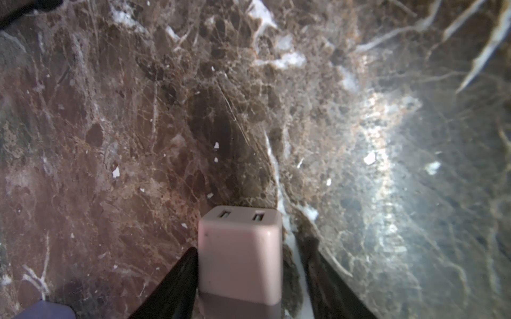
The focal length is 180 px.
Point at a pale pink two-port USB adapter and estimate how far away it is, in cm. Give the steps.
Location: (240, 248)
Edges: (198, 262), (282, 262)
Apparent span = 282 - 198 = 84 px
Physical span ≈ 4.0 cm
Depth = focal length * physical span / apparent span = 180 * 4.0 / 84 = 8.6 cm
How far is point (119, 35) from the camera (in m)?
0.120
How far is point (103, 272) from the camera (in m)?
0.137
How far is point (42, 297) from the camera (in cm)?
15.6
